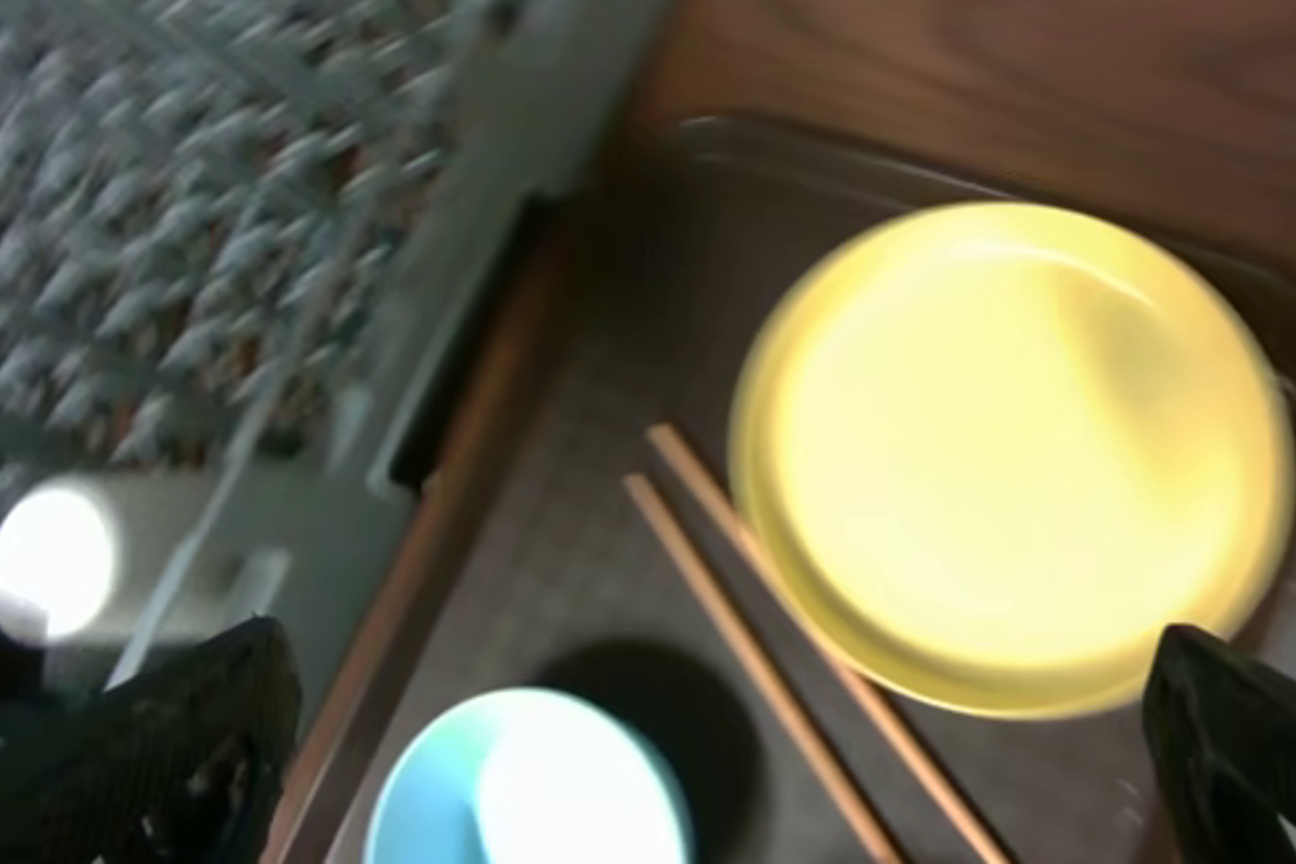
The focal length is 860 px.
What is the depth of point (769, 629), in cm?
33.3
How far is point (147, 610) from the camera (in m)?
0.30
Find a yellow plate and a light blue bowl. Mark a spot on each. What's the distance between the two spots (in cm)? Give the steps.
Yellow plate: at (1016, 457), depth: about 32.4 cm
Light blue bowl: at (526, 783), depth: about 34.0 cm
Difference in the image plane: about 23.0 cm
Depth difference = 34.0 - 32.4 = 1.6 cm
Total distance = sqrt(difference in the image plane^2 + depth difference^2) = sqrt(23.0^2 + 1.6^2) = 23.1 cm
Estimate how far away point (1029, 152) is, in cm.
35.4
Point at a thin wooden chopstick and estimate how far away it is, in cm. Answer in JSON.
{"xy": [833, 775], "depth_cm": 31.2}
